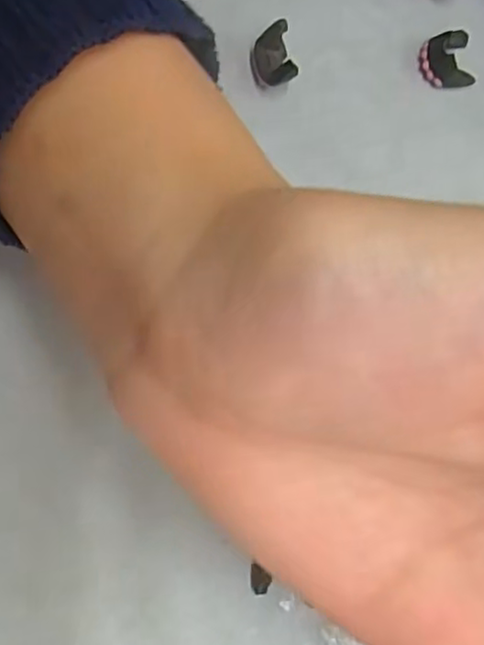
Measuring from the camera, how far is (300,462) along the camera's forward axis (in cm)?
11.6

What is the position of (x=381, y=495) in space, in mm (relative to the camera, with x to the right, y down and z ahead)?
(25, 31, 123)

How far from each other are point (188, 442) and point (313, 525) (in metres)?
0.027

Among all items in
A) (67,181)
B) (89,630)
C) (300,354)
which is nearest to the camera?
(300,354)

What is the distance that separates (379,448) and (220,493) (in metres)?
0.031

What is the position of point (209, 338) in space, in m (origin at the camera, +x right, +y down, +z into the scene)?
(-0.005, 0.002, 0.100)

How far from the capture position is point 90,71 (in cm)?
11.5

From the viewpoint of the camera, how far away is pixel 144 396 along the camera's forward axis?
117 millimetres

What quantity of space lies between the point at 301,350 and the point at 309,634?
0.090 metres

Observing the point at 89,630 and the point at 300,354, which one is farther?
the point at 89,630

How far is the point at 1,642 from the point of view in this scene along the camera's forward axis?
150 mm

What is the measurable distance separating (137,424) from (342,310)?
0.160 feet

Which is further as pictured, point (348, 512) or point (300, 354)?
point (348, 512)

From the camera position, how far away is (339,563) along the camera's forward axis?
124 mm

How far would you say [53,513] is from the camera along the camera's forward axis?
0.156 meters

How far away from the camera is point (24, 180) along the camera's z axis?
0.120 metres

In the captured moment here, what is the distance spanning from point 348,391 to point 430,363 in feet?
0.040

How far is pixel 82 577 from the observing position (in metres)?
0.154

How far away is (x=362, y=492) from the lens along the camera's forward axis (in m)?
0.122

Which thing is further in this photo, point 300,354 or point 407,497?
point 407,497

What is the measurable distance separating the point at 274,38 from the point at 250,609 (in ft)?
0.466

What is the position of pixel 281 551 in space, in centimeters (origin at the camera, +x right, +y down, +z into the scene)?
(0.7, 4.2, 12.5)

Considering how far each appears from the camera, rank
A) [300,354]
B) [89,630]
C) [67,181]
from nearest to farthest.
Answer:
[300,354] → [67,181] → [89,630]
